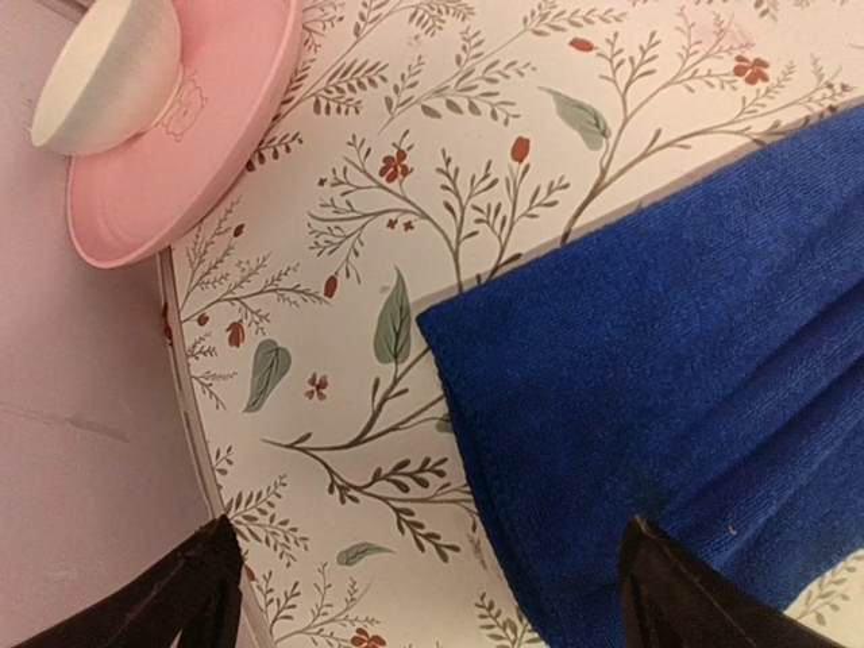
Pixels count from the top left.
**Question:** A hand reaching in from which edge of the photo is less likely to knock the white bowl seen at (112, 81), right or left?
**Answer:** Right

**Question:** Would nudging the camera rightward bring the white bowl seen at (112, 81) closer to the middle of the view?
**Answer:** No

